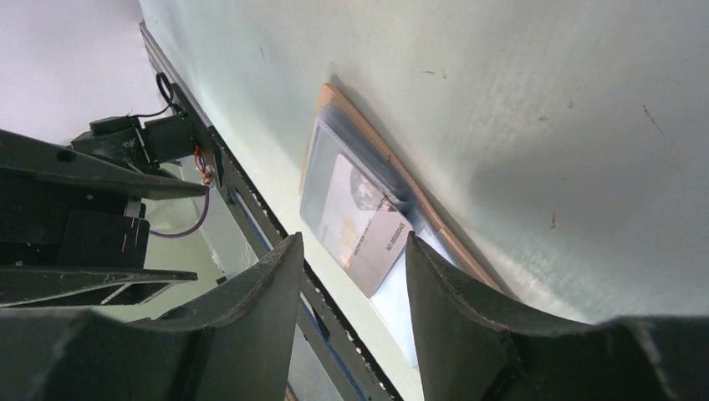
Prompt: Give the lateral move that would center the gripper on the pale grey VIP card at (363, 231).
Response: Right: 0.005 meters

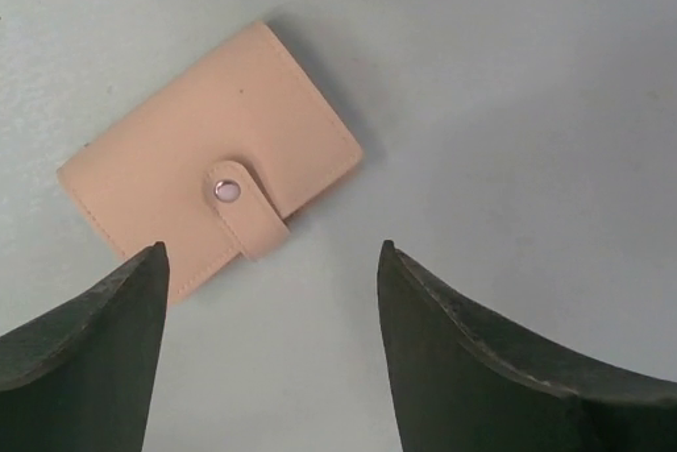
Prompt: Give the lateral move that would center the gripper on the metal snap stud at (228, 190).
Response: Left: 0.018 meters

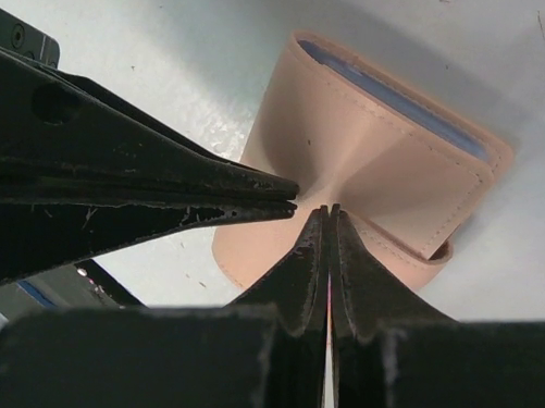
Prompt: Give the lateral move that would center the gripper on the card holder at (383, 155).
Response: Right: 0.016 meters

